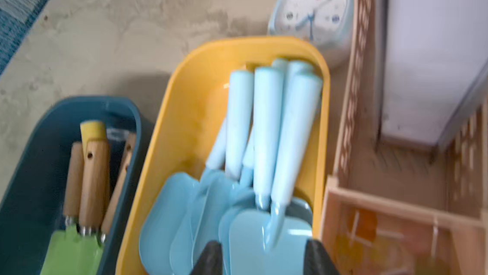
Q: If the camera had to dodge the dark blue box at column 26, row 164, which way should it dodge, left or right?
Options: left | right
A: right
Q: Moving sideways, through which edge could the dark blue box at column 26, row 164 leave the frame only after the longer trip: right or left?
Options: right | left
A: right
